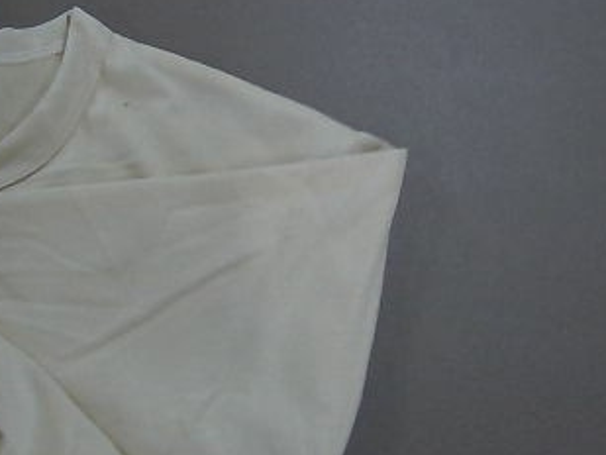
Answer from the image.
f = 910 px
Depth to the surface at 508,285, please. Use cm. 37.0
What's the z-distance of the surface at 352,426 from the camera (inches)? 13.6
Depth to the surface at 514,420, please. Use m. 0.352
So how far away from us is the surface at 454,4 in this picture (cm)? 41.4
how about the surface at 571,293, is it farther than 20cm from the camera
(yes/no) yes
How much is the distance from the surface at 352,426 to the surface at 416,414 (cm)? 2.5
